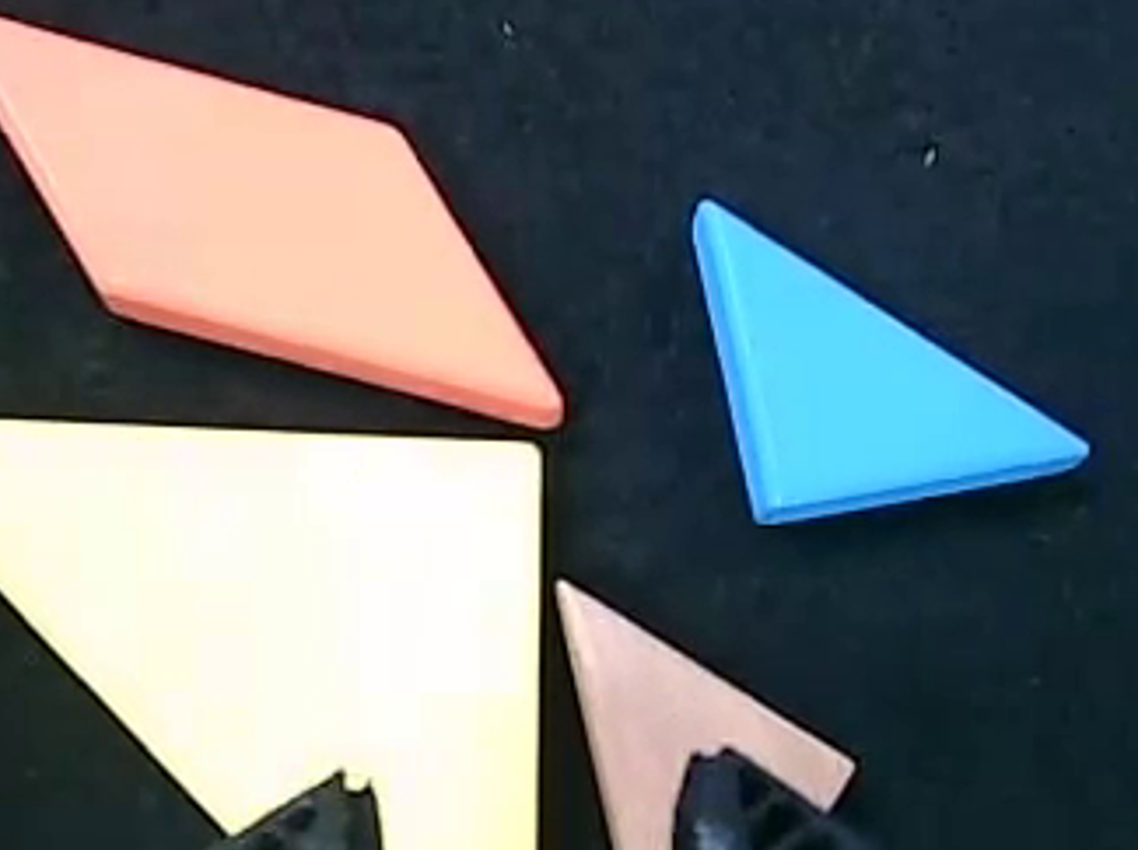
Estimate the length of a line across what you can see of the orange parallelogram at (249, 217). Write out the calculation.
True size ~ 2.8 cm
Edge pixels: (215, 341), (283, 95)
Size in the image = sqrt((283 - 215)**2 + (341 - 95)**2) = 255 px
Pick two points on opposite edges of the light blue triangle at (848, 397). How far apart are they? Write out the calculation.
True size ~ 2.5 cm
Edge pixels: (769, 522), (898, 321)
Size in the image = sqrt((898 - 769)**2 + (522 - 321)**2) = 239 px
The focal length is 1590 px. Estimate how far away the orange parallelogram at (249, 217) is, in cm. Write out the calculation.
Depth = focal length * true size / size in the image = 1590 * 2.8 / 255 = 17.5 cm
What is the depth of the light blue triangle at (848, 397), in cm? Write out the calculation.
Depth = focal length * true size / size in the image = 1590 * 2.5 / 239 = 16.6 cm
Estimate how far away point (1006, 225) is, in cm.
17.6
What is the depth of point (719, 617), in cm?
16.8
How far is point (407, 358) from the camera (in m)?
0.164
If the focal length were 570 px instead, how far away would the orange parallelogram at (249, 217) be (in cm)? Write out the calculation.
Depth = focal length * true size / size in the image = 570 * 2.8 / 255 = 6.3 cm
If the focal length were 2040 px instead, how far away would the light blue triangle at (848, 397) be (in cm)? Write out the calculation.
Depth = focal length * true size / size in the image = 2040 * 2.5 / 239 = 21.3 cm
